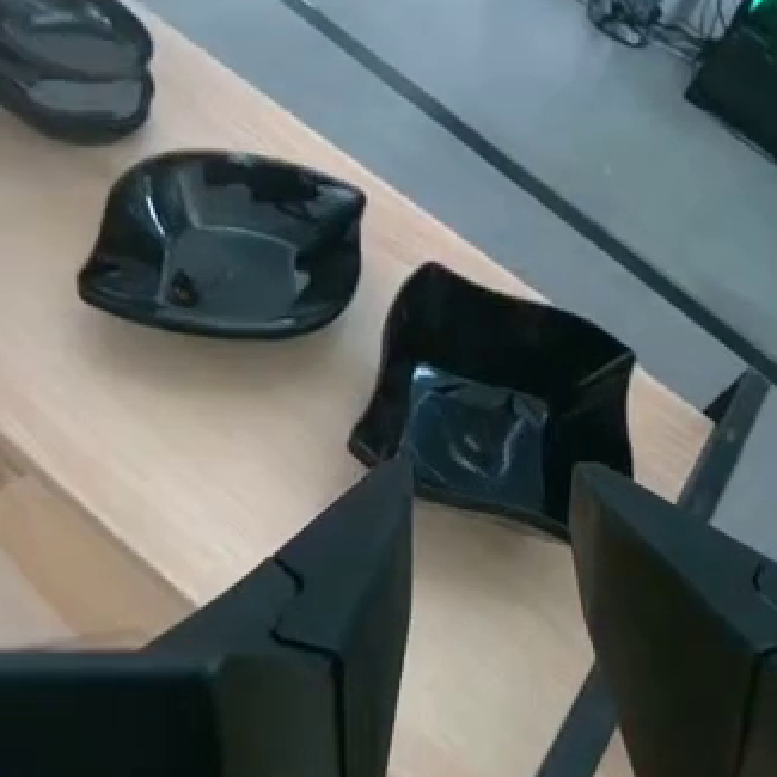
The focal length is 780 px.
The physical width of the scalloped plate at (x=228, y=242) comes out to 9.0cm.
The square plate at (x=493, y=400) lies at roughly 25.7cm from the camera.
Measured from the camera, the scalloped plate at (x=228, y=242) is 27.7cm away.
